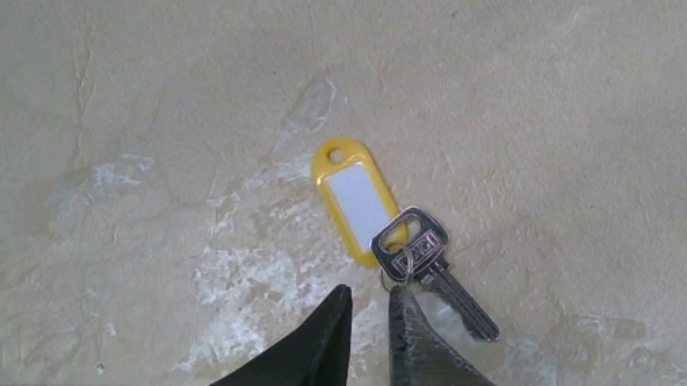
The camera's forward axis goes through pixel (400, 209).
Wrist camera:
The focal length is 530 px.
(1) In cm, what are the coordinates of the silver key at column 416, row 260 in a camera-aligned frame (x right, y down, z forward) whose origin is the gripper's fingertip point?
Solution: [1.3, -0.8, 3.3]
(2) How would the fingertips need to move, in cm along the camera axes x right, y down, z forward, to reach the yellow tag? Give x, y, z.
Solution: [-1.1, -3.6, 4.0]
